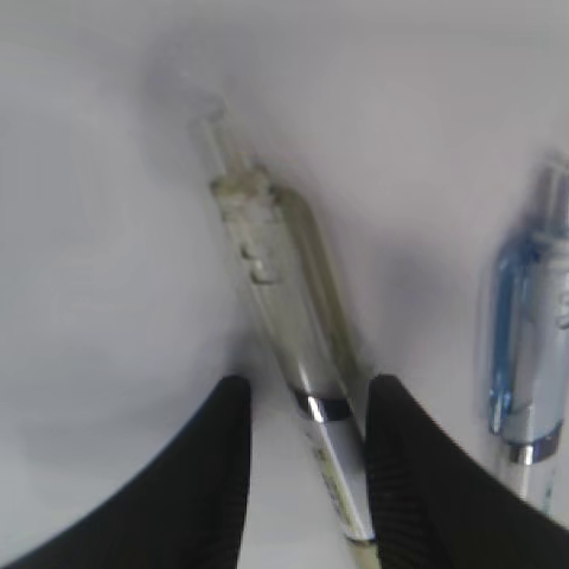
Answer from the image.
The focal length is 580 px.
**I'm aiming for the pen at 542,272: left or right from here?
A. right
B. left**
A

